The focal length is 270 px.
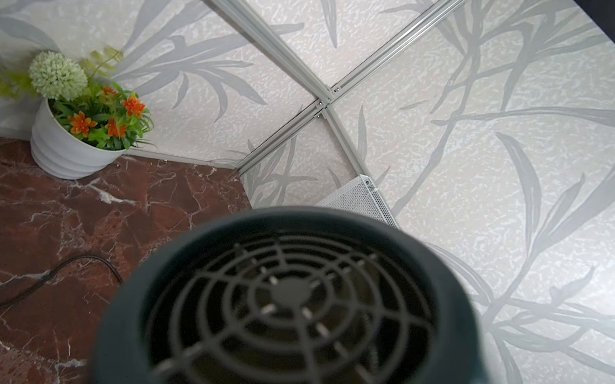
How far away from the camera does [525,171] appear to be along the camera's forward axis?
25.43 inches

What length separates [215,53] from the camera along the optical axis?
0.518m

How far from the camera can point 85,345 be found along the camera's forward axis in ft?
1.241

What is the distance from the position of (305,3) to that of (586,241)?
0.750m

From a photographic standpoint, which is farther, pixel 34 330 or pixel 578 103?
pixel 578 103

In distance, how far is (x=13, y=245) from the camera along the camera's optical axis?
1.191 feet

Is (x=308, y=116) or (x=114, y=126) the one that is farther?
(x=308, y=116)

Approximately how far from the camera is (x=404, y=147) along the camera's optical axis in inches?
29.82

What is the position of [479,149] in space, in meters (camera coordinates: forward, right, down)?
(0.685, 0.427, -0.101)

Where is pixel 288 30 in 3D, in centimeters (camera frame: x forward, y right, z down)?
(55.7, -4.0, -31.6)

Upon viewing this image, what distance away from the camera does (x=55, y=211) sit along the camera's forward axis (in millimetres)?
423

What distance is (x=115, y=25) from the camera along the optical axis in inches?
15.38

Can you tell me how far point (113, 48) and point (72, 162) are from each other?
182 millimetres

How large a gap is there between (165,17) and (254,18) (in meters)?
0.139

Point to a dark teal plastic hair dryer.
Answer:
(291, 312)

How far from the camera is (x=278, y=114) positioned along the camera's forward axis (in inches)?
32.09

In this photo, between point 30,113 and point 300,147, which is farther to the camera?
point 300,147

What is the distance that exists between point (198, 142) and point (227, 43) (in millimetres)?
305
